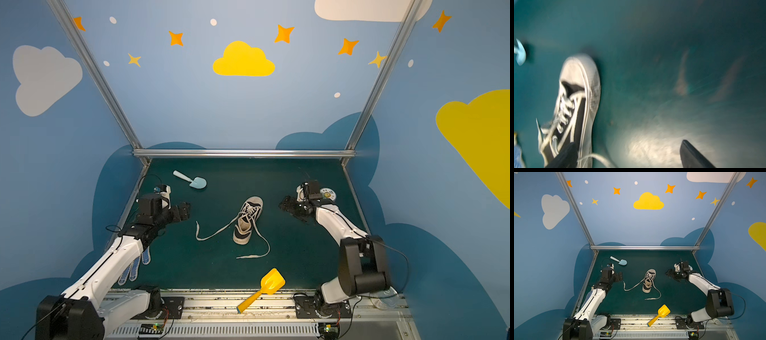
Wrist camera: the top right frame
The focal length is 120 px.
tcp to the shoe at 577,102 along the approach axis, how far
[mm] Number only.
108
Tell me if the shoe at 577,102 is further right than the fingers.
no
